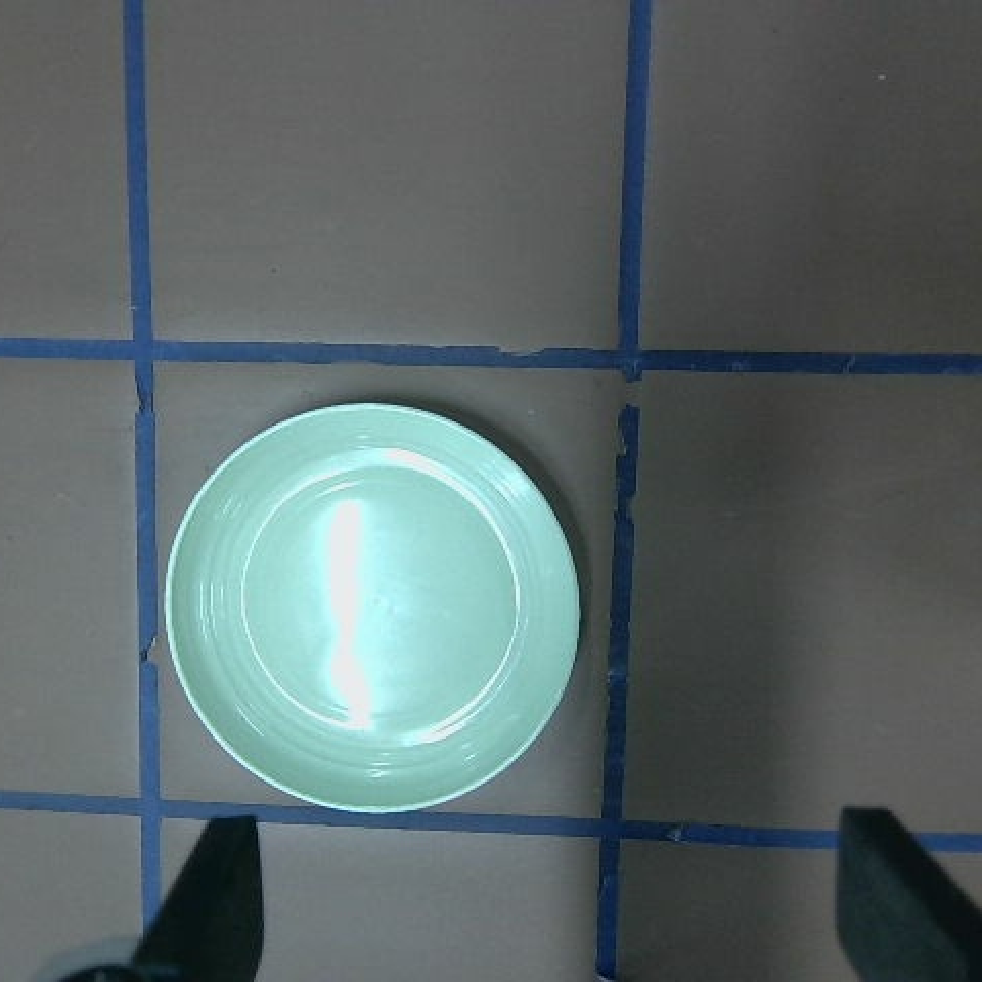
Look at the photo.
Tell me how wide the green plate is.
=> 20.3 centimeters
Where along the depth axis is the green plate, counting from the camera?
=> 47.8 centimeters
